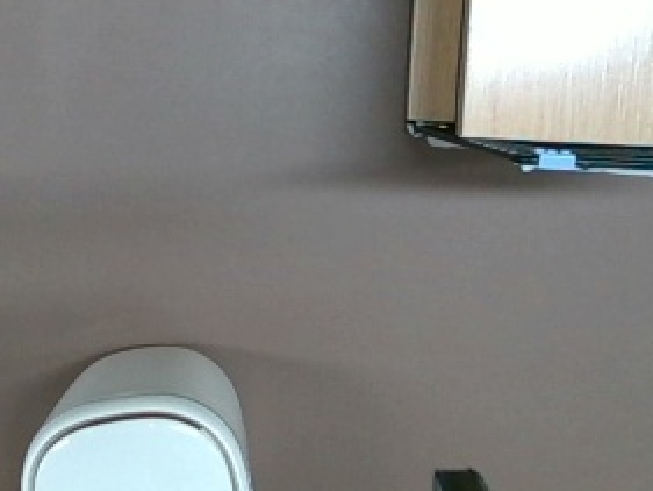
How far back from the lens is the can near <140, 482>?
526 millimeters
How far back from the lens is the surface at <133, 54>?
603 millimeters
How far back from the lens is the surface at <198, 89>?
613 millimeters
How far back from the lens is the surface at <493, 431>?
680 millimeters
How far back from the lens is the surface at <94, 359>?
643 millimeters
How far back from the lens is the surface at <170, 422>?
521 millimeters
